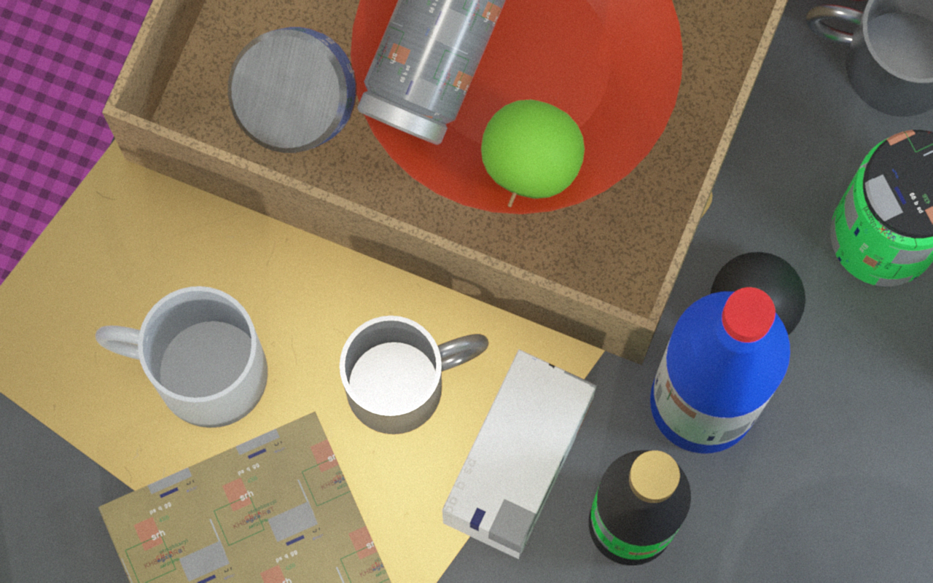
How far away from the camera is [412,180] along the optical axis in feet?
6.026

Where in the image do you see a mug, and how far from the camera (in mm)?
(399, 372), 1806 mm

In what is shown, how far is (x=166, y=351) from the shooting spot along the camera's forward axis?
5.934 feet

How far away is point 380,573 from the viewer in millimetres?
1754

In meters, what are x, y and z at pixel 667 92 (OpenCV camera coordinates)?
(0.140, -0.138, 1.778)

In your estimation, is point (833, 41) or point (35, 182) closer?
point (833, 41)

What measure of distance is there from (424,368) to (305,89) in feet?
0.713

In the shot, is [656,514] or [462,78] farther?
[462,78]

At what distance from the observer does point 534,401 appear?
68.05 inches

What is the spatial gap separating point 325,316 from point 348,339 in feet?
0.296

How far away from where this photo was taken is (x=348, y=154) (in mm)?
1841

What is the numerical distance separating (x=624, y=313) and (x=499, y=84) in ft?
0.666

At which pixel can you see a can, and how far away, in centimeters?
[291,89], 174.7 centimeters

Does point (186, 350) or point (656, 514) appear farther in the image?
point (186, 350)

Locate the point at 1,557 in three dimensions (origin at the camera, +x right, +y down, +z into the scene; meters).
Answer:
(-0.325, 0.185, 1.783)

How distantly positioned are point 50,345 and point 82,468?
0.300 ft

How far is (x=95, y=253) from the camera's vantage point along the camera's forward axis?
1828mm

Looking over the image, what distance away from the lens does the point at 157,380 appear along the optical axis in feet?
5.834

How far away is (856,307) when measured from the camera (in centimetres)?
182.1
